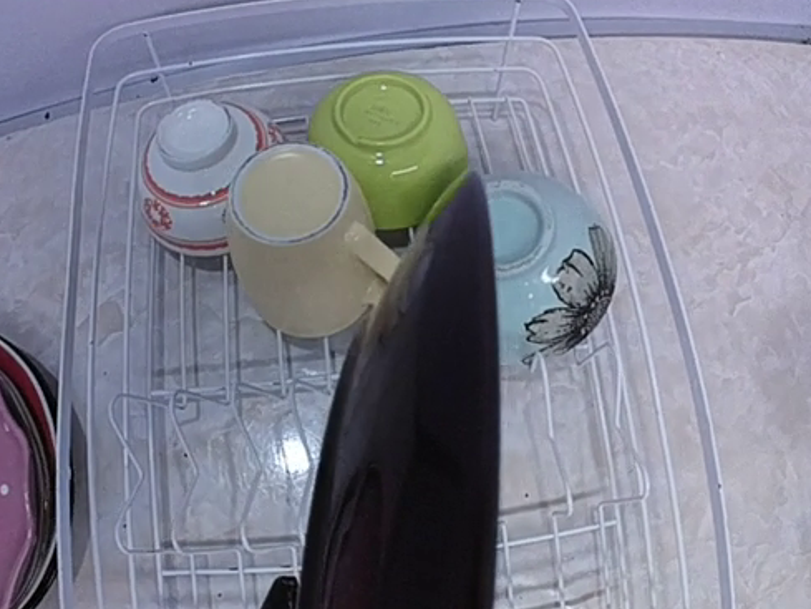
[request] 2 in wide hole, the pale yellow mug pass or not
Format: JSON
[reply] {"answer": false}
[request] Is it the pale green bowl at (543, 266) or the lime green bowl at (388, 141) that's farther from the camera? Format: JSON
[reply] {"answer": "lime green bowl"}
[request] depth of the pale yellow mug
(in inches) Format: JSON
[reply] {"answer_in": 10.3}
